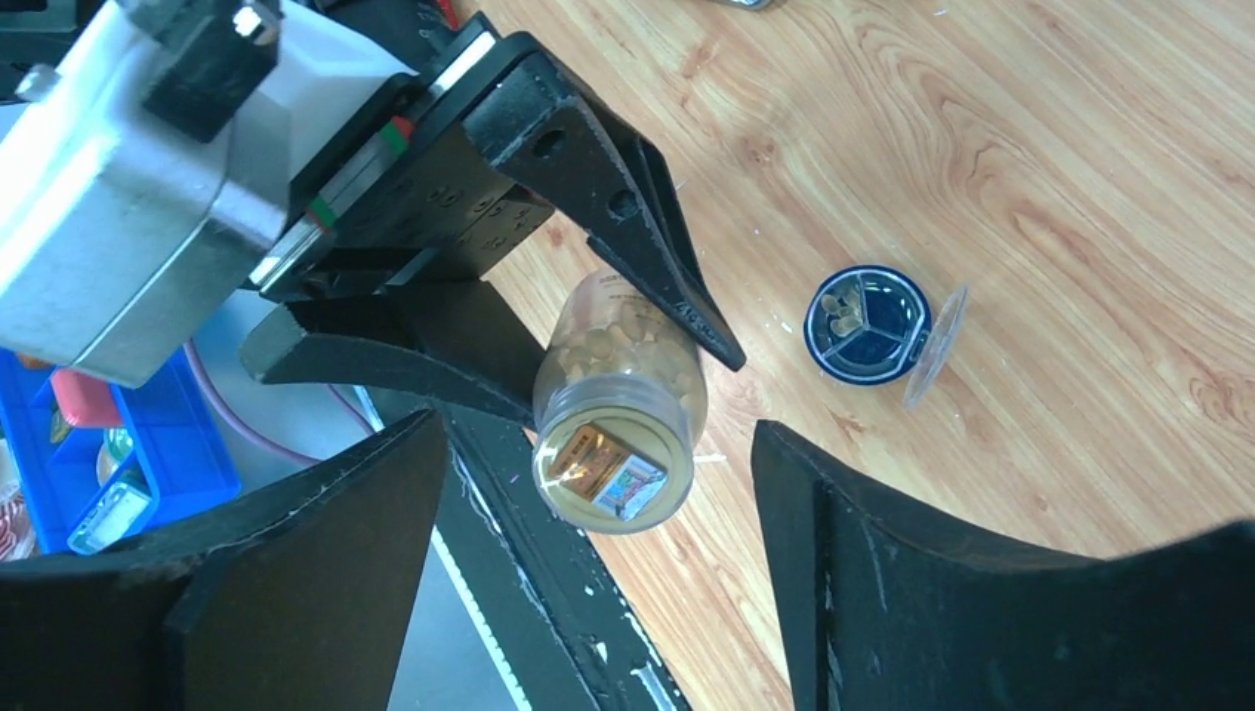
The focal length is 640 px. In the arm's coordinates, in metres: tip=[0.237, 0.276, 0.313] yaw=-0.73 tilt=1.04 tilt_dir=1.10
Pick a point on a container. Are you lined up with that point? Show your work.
Container: pixel (620, 381)
Going straight down, the gripper lands at: (597, 428)
Error right in the image ~ 0.001 m
Error up in the image ~ 0.012 m
Image right, in the arm's axes = (cos(yaw), sin(yaw)) = (cos(-0.73), sin(-0.73)) = (0.745, -0.667)
Image up, in the arm's axes = (-sin(yaw), cos(yaw)) = (0.667, 0.745)
Move = error right * image right + error up * image up = 0.001 * (0.745, -0.667) + 0.012 * (0.667, 0.745) = (0.009, 0.008) m
Goal = tip + move = (0.237, 0.276) + (0.009, 0.008) = (0.246, 0.284) m
Length of the move = sqrt(0.009**2 + 0.008**2) = 0.012 m
Lined up (within 0.02 m)? 0.012 < 0.02, so yes
